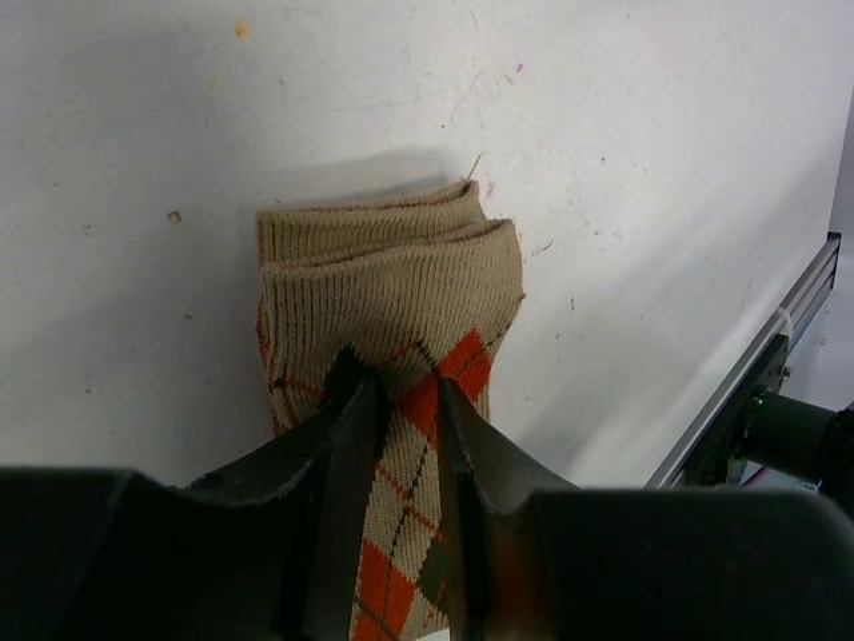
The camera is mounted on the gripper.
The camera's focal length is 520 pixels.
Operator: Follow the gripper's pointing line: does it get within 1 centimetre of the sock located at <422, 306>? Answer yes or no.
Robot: No.
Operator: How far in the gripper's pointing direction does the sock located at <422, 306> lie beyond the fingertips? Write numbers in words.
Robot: One centimetre.
